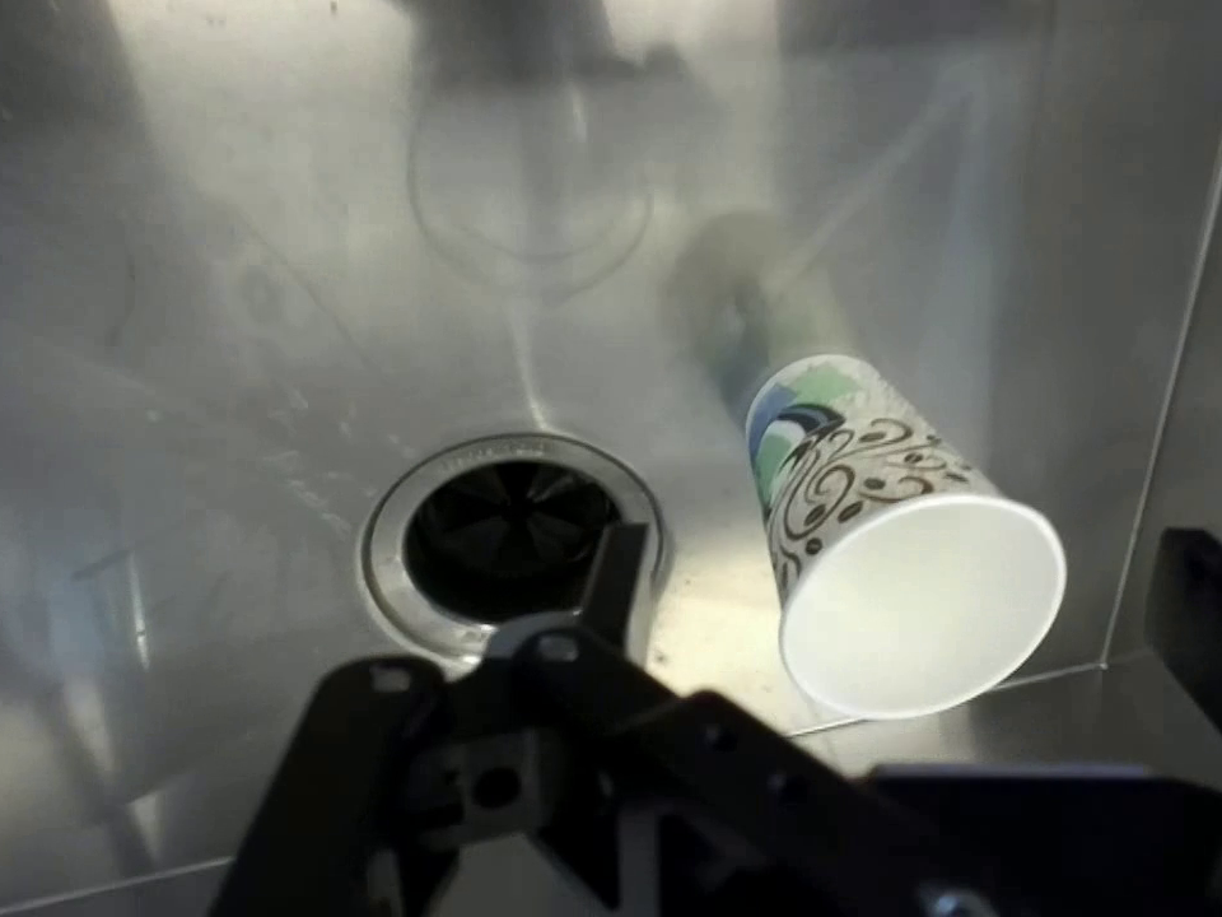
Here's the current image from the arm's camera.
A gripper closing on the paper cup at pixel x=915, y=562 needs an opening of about 80 millimetres.
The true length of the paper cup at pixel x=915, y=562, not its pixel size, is 113 millimetres.
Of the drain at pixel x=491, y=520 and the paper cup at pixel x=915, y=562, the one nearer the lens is the paper cup.
